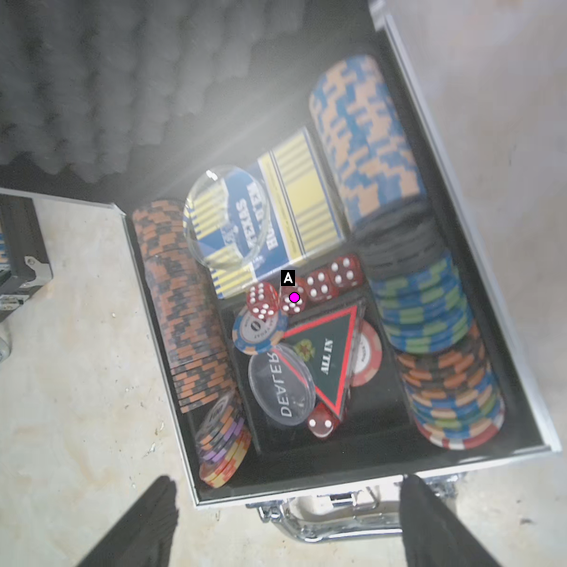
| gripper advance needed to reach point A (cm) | 11 |
